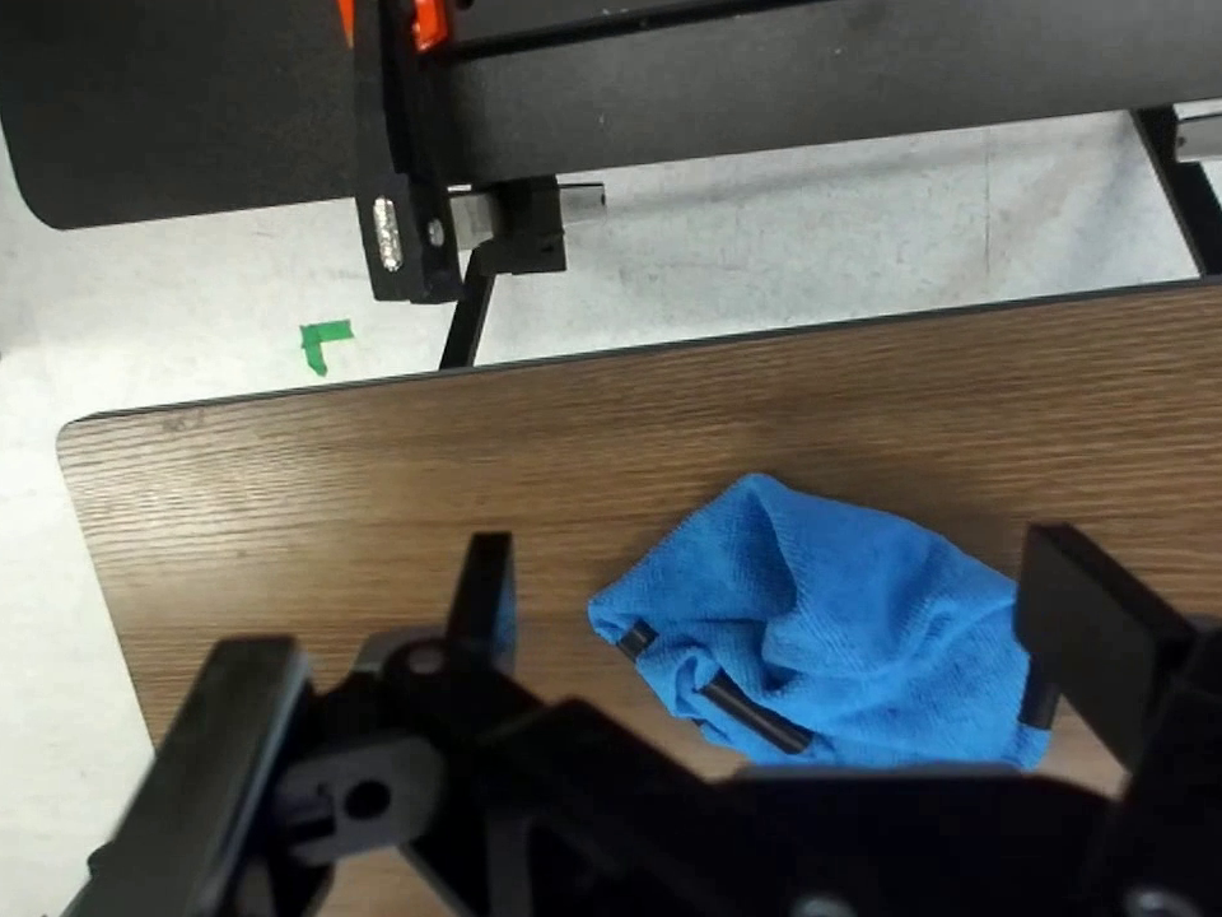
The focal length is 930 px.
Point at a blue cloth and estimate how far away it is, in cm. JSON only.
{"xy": [797, 594], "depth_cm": 34.1}
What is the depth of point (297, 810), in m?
0.105
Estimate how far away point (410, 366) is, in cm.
115.9
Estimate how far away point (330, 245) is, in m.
1.136
